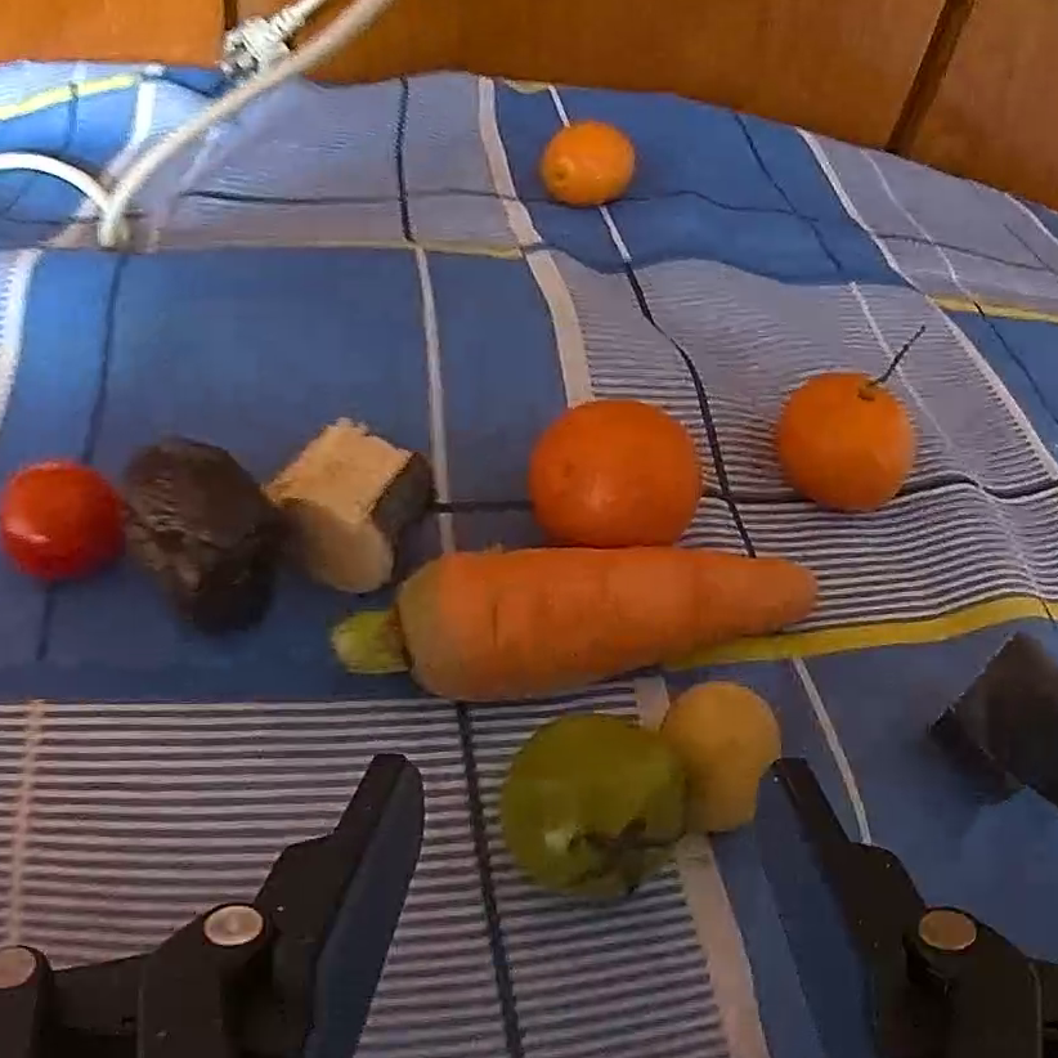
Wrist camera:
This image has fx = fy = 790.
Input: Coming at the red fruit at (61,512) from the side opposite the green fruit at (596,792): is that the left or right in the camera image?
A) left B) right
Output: A
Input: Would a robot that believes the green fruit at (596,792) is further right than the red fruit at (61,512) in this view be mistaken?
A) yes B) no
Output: B
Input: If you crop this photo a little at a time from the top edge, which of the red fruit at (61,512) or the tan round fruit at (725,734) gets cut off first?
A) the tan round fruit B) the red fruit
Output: B
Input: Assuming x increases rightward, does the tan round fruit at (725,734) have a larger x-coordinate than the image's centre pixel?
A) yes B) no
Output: A
